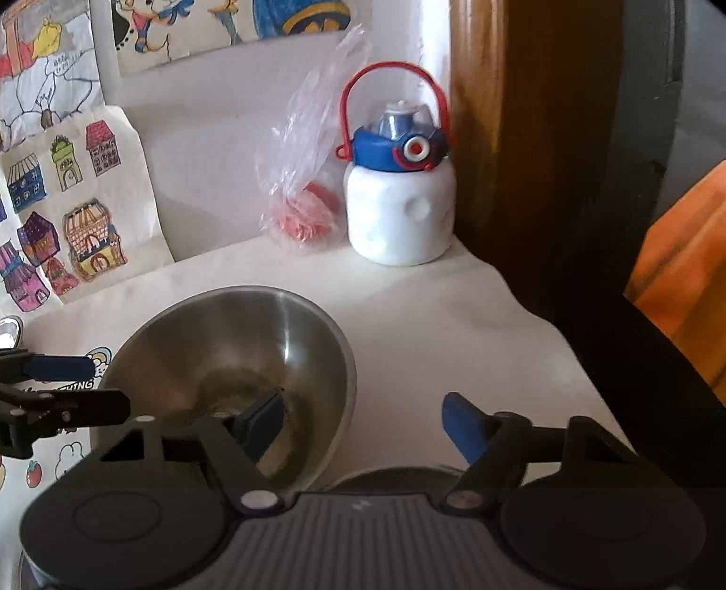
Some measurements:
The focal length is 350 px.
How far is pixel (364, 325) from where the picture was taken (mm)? 298 mm.
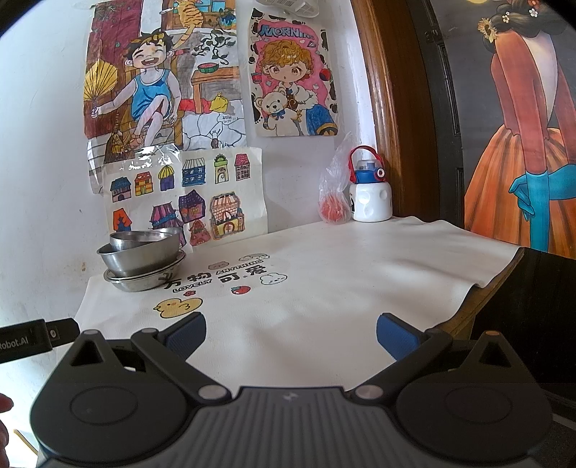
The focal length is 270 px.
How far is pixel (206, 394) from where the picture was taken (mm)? 54 mm.
